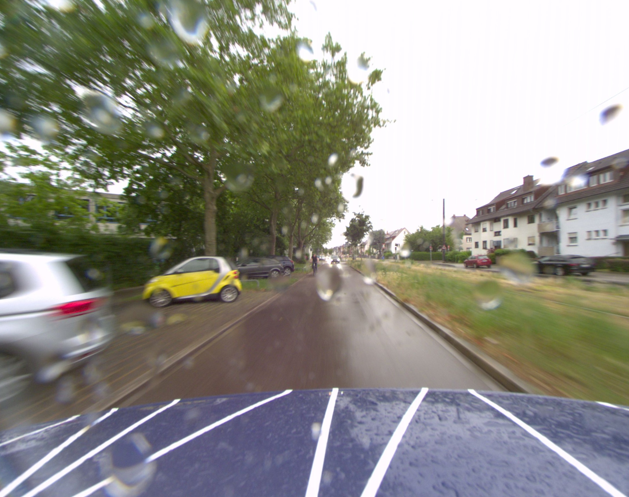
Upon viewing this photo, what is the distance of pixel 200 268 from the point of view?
848cm

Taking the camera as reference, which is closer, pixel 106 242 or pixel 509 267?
pixel 106 242

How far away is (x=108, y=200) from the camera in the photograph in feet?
77.5

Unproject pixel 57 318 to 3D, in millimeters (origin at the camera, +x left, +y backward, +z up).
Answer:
(2769, -3108, -763)

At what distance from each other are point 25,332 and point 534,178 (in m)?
48.1

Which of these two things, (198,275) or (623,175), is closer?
(198,275)

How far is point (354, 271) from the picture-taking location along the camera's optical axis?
1027 inches

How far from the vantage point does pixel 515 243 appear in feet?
110

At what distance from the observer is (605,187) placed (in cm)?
2244

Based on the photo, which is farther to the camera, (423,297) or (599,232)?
(599,232)

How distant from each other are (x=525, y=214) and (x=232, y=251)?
1417 inches

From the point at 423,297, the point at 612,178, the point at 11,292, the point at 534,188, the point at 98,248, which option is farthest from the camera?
the point at 534,188

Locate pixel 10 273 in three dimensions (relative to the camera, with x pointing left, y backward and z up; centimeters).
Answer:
(315, -304, -27)

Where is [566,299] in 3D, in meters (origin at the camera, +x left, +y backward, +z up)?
(-9.55, -9.17, -1.95)

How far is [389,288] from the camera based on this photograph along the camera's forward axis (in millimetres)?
10638

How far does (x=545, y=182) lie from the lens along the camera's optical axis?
3374 cm

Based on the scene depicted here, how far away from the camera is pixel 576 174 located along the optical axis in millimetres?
29355

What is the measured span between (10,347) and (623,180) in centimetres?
3631

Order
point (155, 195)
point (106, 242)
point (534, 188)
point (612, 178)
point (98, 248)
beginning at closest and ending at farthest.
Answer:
point (98, 248) → point (106, 242) → point (155, 195) → point (612, 178) → point (534, 188)

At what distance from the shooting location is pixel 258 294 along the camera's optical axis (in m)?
11.1

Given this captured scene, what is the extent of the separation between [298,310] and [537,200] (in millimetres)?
37120

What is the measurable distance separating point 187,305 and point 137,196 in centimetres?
1169

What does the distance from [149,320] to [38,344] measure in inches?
174
